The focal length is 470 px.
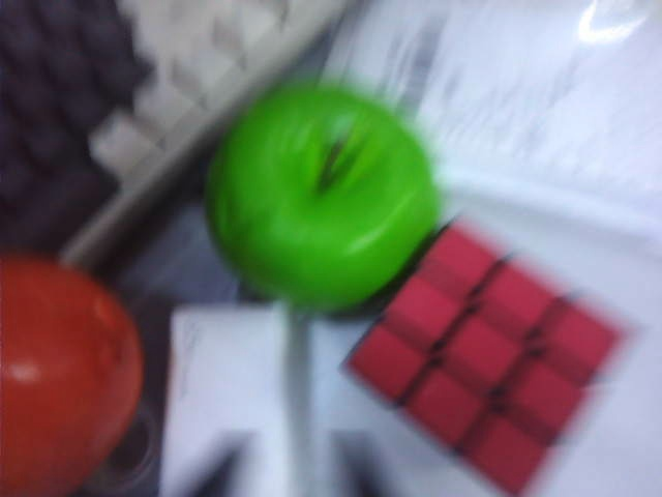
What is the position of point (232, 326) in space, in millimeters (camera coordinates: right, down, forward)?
(-43, 31, 188)

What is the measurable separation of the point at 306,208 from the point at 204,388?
0.091 meters

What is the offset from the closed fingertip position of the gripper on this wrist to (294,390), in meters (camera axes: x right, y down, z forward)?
(-0.009, 0.019, 0.094)

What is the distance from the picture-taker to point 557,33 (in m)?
0.213

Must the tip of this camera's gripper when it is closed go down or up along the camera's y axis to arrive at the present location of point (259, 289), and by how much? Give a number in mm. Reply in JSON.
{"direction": "up", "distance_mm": 25}

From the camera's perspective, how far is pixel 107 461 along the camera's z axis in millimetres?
176

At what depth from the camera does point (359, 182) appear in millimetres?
146

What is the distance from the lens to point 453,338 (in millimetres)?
135

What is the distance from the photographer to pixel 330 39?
22.7 centimetres

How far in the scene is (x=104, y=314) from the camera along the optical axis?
0.130 m

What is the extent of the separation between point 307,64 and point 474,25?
0.261ft

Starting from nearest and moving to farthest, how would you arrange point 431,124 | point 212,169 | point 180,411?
point 212,169
point 180,411
point 431,124

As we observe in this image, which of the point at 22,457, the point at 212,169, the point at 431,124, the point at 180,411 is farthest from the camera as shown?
the point at 431,124

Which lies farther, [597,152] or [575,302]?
[597,152]

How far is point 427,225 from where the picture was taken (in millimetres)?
150

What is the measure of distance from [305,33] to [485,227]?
115 millimetres

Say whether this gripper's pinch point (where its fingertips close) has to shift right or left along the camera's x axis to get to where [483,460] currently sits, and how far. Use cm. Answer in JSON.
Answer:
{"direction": "right", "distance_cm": 4.8}

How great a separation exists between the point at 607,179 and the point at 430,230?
9.4 cm

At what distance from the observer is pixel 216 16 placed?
199 millimetres

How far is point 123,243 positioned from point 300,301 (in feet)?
0.293

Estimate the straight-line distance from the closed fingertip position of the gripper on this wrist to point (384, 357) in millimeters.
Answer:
47

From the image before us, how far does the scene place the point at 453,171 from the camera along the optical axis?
204 mm

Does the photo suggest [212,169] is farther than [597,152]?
No

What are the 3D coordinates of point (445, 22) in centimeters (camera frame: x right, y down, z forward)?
(5.0, -10.7, 22.2)

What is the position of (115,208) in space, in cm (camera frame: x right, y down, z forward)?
(-8.7, -1.6, 18.3)

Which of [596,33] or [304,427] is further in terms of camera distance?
[596,33]

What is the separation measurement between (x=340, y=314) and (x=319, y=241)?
0.062 meters
